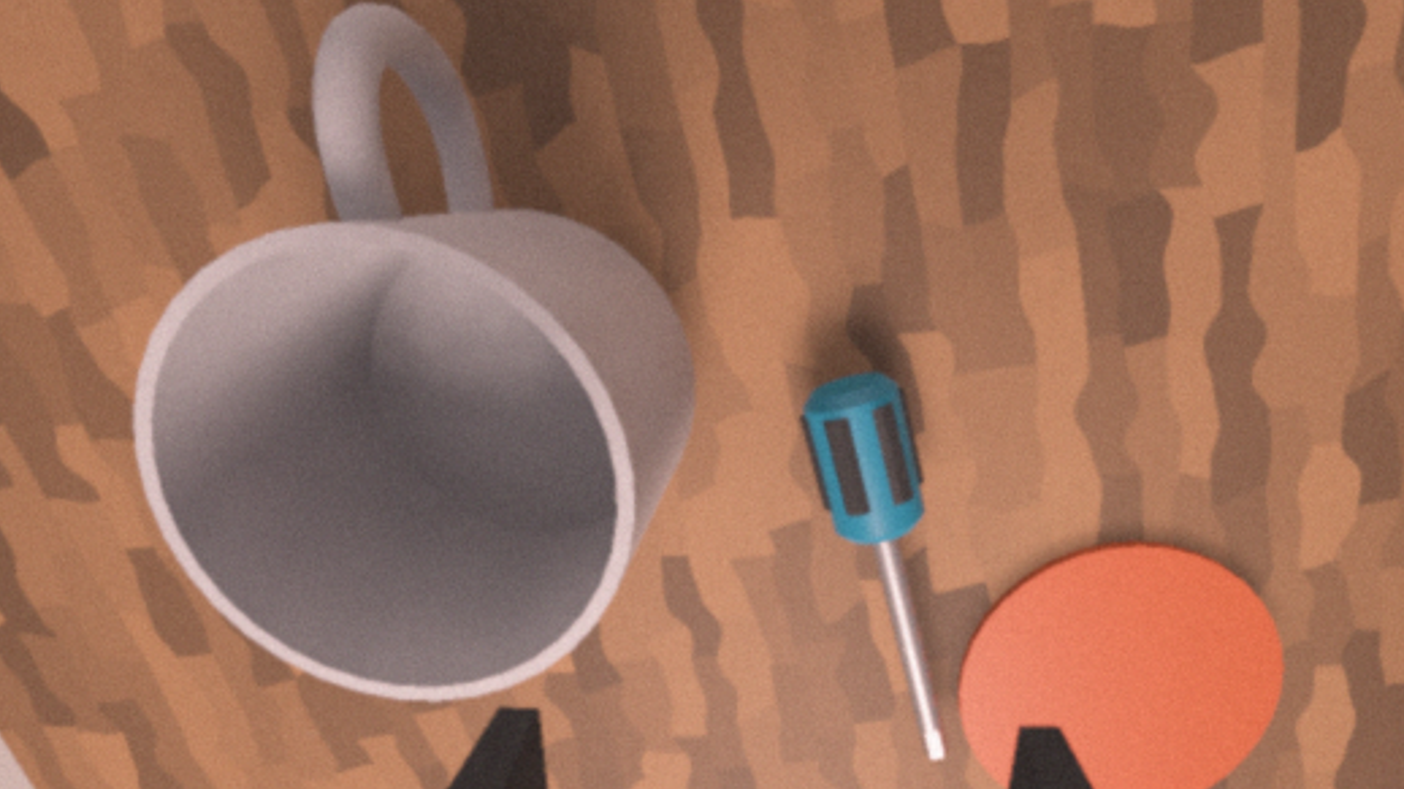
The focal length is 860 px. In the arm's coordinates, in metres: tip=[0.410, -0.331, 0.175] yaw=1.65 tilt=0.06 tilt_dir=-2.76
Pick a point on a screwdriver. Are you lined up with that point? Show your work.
Screwdriver: pixel (876, 508)
Where the gripper would land: (793, 506)
Offset right in the picture ≈ 0.021 m
Offset up in the picture ≈ 0.010 m
Picture right, in the arm's axes = (cos(yaw), sin(yaw)) = (cos(1.65), sin(1.65)) = (-0.079, 0.997)
Picture up, in the arm's axes = (-sin(yaw), cos(yaw)) = (-0.997, -0.079)
Move = offset right × picture right + offset up × picture up = 0.021 × (-0.079, 0.997) + 0.010 × (-0.997, -0.079) = (-0.012, 0.020) m
Goal = tip + move = (0.410, -0.331) + (-0.012, 0.020) = (0.398, -0.311) m
Distance to move = √((-0.012)² + 0.020²) = 0.023 m
Lined up (within 0.02 m)? 0.023 ≥ 0.02, so no
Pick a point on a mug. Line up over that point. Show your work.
Mug: pixel (413, 410)
Where the gripper would land: (793, 506)
Offset right in the picture ≈ -0.103 m
Offset up in the picture ≈ 0.025 m
Picture right, in the arm's axes = (cos(yaw), sin(yaw)) = (cos(1.65), sin(1.65)) = (-0.079, 0.997)
Picture up, in the arm's axes = (-sin(yaw), cos(yaw)) = (-0.997, -0.079)
Move = offset right × picture right + offset up × picture up = -0.103 × (-0.079, 0.997) + 0.025 × (-0.997, -0.079) = (-0.017, -0.105) m
Goal = tip + move = (0.410, -0.331) + (-0.017, -0.105) = (0.393, -0.436) m
Distance to move = √((-0.017)² + (-0.105)²) = 0.106 m
Lined up before moving (within 0.02 m)? 0.106 ≥ 0.02, so no
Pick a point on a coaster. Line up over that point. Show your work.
Coaster: pixel (1126, 671)
Where the gripper would land: (793, 506)
Offset right in the picture ≈ 0.100 m
Offset up in the picture ≈ -0.046 m
Picture right, in the arm's axes = (cos(yaw), sin(yaw)) = (cos(1.65), sin(1.65)) = (-0.079, 0.997)
Picture up, in the arm's axes = (-sin(yaw), cos(yaw)) = (-0.997, -0.079)
Move = offset right × picture right + offset up × picture up = 0.100 × (-0.079, 0.997) + (-0.046) × (-0.997, -0.079) = (0.038, 0.103) m
Goal = tip + move = (0.410, -0.331) + (0.038, 0.103) = (0.448, -0.228) m
Distance to move = √(0.038² + 0.103²) = 0.110 m
Lined up before moving (within 0.02 m)? 0.110 ≥ 0.02, so no
